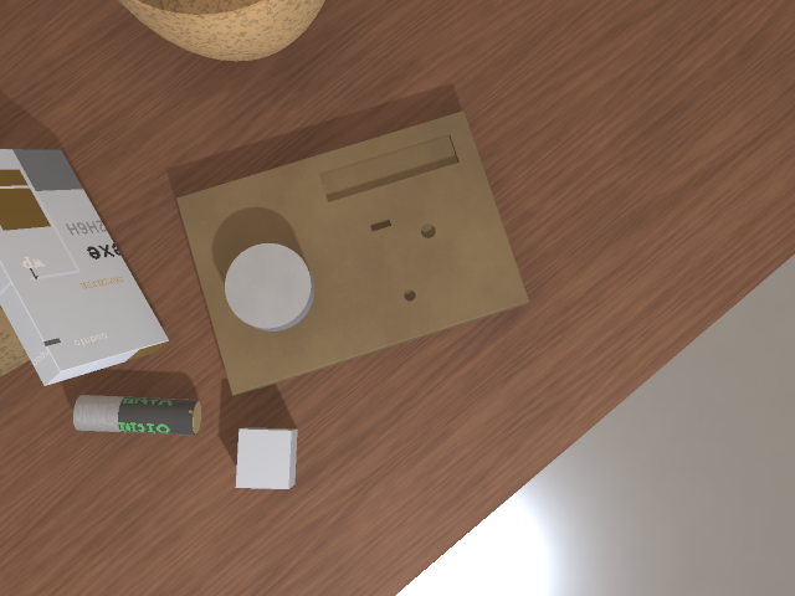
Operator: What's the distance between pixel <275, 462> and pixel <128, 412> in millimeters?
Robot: roughly 91 millimetres
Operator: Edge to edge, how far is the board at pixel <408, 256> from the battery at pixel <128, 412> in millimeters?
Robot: roughly 21 millimetres
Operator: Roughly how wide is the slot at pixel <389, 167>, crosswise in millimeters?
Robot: roughly 19 millimetres
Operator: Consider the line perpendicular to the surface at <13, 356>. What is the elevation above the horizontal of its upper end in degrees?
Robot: roughly 0°
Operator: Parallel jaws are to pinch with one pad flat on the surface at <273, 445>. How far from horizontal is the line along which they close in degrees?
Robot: roughly 90°
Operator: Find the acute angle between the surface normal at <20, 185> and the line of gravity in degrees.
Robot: roughly 58°
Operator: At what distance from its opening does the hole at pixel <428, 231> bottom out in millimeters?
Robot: roughly 4 millimetres
